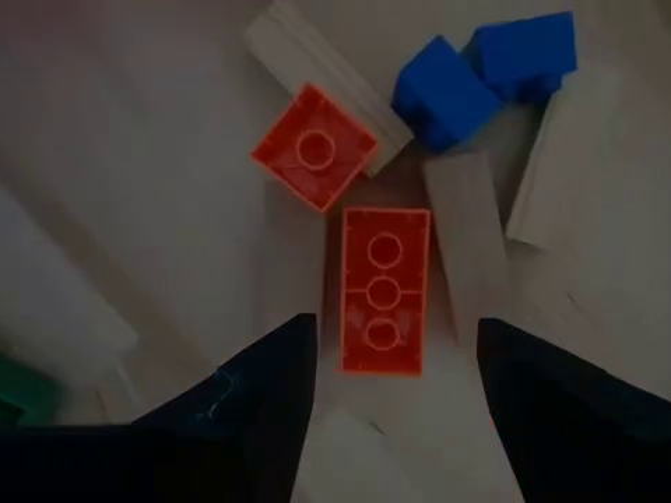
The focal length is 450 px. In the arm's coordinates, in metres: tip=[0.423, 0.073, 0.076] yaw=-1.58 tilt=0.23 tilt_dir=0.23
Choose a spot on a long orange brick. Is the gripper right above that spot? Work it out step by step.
Long orange brick: at (385, 291)
Where the gripper would land: (396, 280)
Offset right in the picture ≈ -0.004 m
Offset up in the picture ≈ -0.004 m
Picture right, in the arm's axes = (cos(yaw), sin(yaw)) = (cos(-1.58), sin(-1.58)) = (-0.009, -1.000)
Picture up, in the arm's axes = (-sin(yaw), cos(yaw)) = (1.000, -0.009)
Move = offset right × picture right + offset up × picture up = -0.004 × (-0.009, -1.000) + (-0.004) × (1.000, -0.009) = (-0.004, 0.004) m
Target = tip + move = (0.423, 0.073) + (-0.004, 0.004) = (0.419, 0.077) m
Distance to move = √((-0.004)² + 0.004²) = 0.006 m
Lined up (within 0.02 m)? 0.006 < 0.02, so yes
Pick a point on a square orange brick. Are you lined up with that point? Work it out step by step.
Square orange brick: at (315, 147)
Where the gripper would land: (396, 280)
Offset right in the picture ≈ -0.027 m
Offset up in the picture ≈ 0.048 m
Picture right, in the arm's axes = (cos(yaw), sin(yaw)) = (cos(-1.58), sin(-1.58)) = (-0.009, -1.000)
Picture up, in the arm's axes = (-sin(yaw), cos(yaw)) = (1.000, -0.009)
Move = offset right × picture right + offset up × picture up = -0.027 × (-0.009, -1.000) + 0.048 × (1.000, -0.009) = (0.048, 0.027) m
Target = tip + move = (0.423, 0.073) + (0.048, 0.027) = (0.471, 0.100) m
Distance to move = √(0.048² + 0.027²) = 0.055 m
Lined up (within 0.02 m)? 0.055 ≥ 0.02, so no
